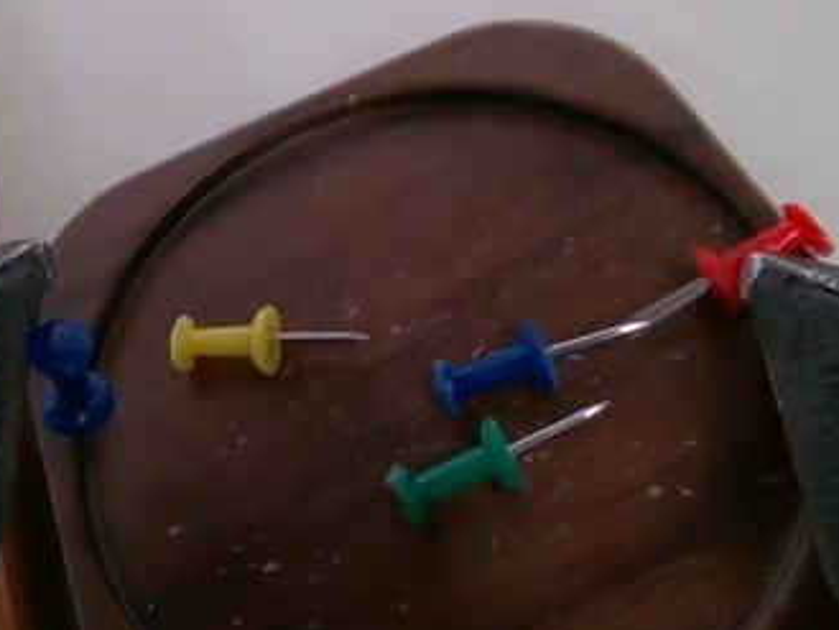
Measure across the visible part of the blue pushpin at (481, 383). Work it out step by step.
Actual size ≈ 1.4 cm
Edges: (444, 401), (548, 353)
Apparent size = √((548 - 444)² + (401 - 353)²) = 115 px
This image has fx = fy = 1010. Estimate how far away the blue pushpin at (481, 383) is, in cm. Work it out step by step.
Depth = focal length · actual size / apparent size = 1010 · 1.4 / 115 = 12.3 cm
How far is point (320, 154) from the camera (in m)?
0.150
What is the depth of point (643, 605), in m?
0.105
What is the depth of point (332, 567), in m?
0.115
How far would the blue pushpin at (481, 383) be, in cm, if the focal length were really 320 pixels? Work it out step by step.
Depth = focal length · actual size / apparent size = 320 · 1.4 / 115 = 3.9 cm
